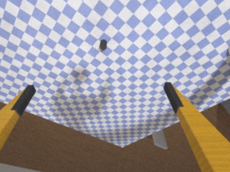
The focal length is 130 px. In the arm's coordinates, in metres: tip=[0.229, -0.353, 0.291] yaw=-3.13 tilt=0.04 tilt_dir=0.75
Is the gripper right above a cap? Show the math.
Cap: at (103, 44)
Going straight down, the gripper lands at: (108, 7)
Gap right in the image: about -0.016 m
Gap up in the image: about -0.085 m
Image right, in the arm's axes = (cos(yaw), sin(yaw)) = (cos(-3.13), sin(-3.13)) = (-1.000, -0.012)
Image up, in the arm's axes = (-sin(yaw), cos(yaw)) = (0.012, -1.000)
Move = gap right * image right + gap up * image up = -0.016 * (-1.000, -0.012) + (-0.085) * (0.012, -1.000) = (0.015, 0.085) m
Target = tip + move = (0.229, -0.353) + (0.015, 0.085) = (0.244, -0.268) m
Distance to move = sqrt(0.015^2 + 0.085^2) = 0.086 m
Lined up (within 0.02 m)? 0.086 >= 0.02, so no
